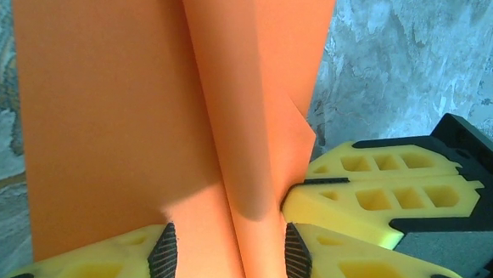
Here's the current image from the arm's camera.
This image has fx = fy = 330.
How far should I advance the hand so its fingertips are level with the orange paper @ (171, 34) in cm? Just the number.
0.5

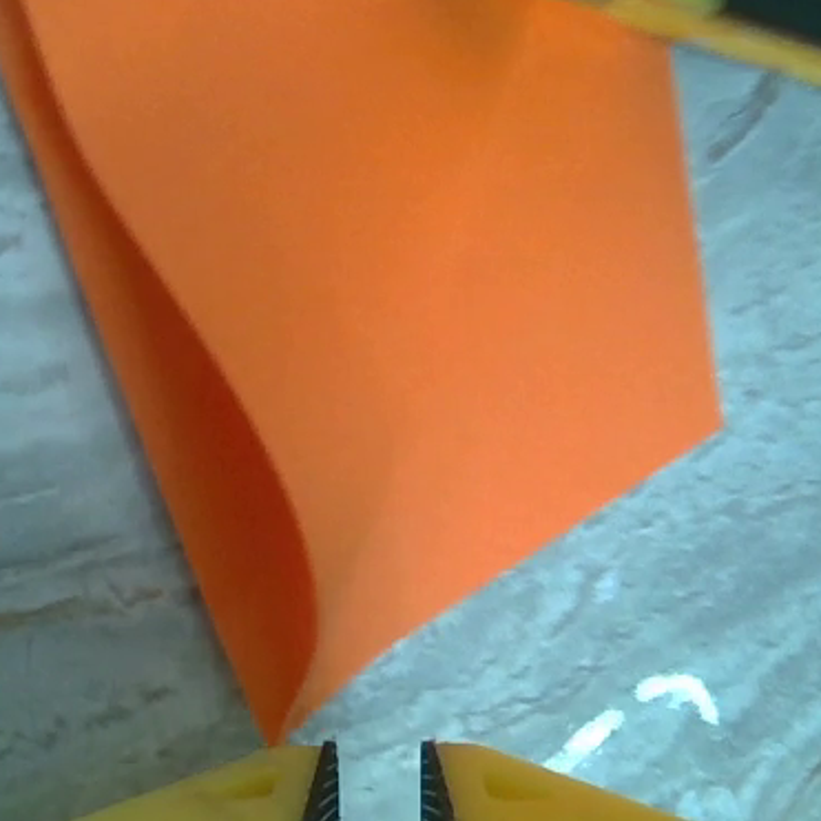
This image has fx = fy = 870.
How far should I advance the hand so its fingertips are level with the orange paper sheet @ (364, 180) in cm? Just the number.
3.3

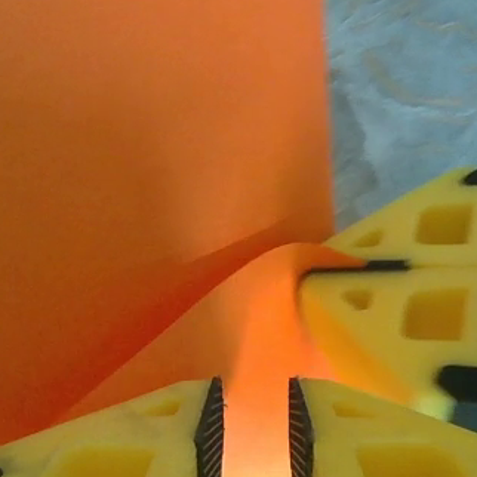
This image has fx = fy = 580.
How far should I advance the hand so its fingertips are level with the orange paper sheet @ (48, 94) in cm? Just the number.
0.7

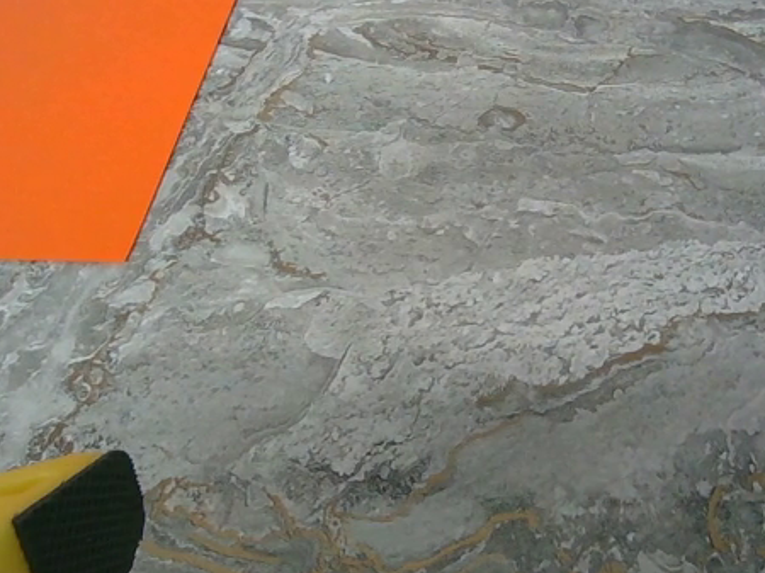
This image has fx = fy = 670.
How far should I advance the hand so its fingertips are level with the orange paper sheet @ (65, 24) in cm? Just the number.
18.6

